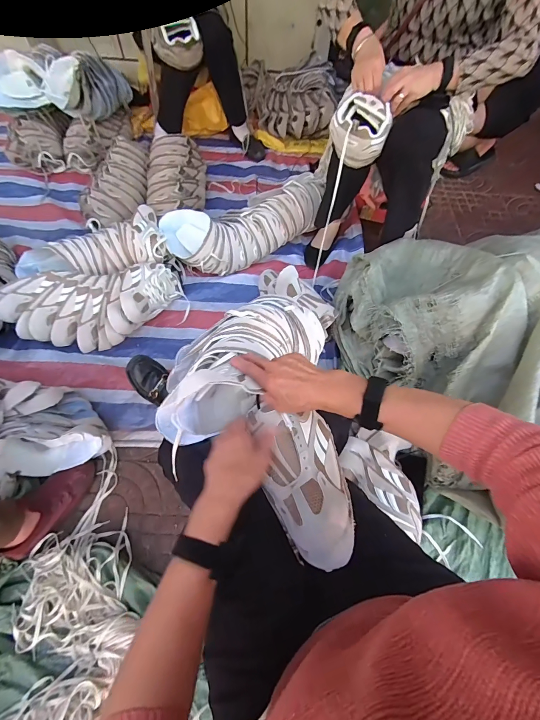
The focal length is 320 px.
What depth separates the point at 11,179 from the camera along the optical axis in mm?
1262

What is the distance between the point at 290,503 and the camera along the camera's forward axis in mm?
454

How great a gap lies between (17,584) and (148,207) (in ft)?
3.490

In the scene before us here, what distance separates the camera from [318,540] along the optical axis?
427 mm

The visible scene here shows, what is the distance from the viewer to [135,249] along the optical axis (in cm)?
99.2

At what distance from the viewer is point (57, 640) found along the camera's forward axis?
638mm

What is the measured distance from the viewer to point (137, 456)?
0.850m

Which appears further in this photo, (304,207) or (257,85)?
(257,85)

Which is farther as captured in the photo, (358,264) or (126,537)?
(358,264)

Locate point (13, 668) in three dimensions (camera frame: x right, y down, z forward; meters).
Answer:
(-0.491, 0.590, 0.616)

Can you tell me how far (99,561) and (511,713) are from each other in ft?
2.497

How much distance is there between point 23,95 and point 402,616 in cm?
179.7

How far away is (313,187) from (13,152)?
3.861 ft

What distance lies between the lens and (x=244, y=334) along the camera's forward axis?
56.5cm

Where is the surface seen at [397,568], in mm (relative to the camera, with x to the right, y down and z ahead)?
(186, 304, 468)

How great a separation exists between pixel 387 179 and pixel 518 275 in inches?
16.60

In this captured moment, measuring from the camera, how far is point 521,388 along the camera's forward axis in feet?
2.265

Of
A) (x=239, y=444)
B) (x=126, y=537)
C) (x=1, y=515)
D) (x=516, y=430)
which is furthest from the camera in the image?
(x=126, y=537)

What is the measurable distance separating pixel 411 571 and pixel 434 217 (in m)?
1.334

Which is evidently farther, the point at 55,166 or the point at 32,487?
the point at 55,166

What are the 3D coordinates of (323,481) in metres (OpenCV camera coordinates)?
(0.077, 0.172, 0.457)

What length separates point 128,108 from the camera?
4.403 ft

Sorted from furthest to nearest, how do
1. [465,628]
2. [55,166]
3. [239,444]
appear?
[55,166], [239,444], [465,628]
